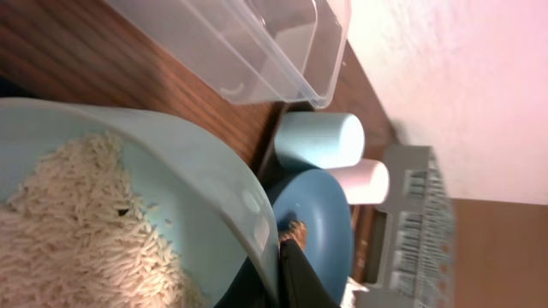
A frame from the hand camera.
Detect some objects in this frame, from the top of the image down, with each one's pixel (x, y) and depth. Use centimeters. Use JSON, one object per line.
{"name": "clear plastic container", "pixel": [247, 51], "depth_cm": 18.3}
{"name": "light blue cup", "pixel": [302, 140], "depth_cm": 30.7}
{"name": "pink cup", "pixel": [366, 182], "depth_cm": 35.3}
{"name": "blue bowl", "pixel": [312, 197], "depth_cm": 35.6}
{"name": "gray plastic crate", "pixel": [413, 251], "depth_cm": 52.1}

